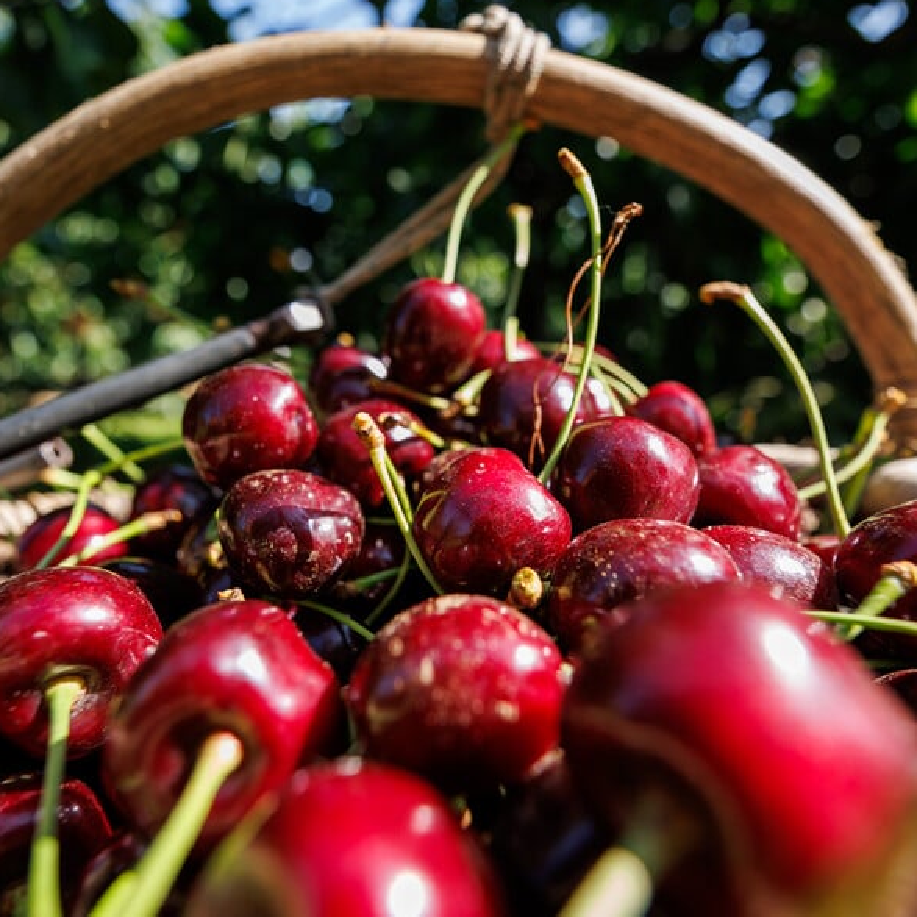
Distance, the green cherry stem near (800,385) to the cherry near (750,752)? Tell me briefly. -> Estimated: 8.5 cm.
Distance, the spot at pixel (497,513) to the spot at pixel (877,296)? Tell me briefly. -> Estimated: 9.7 cm.
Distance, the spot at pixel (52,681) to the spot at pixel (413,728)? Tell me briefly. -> Estimated: 4.3 cm.
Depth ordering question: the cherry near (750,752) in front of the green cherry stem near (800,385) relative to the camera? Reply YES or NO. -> YES.
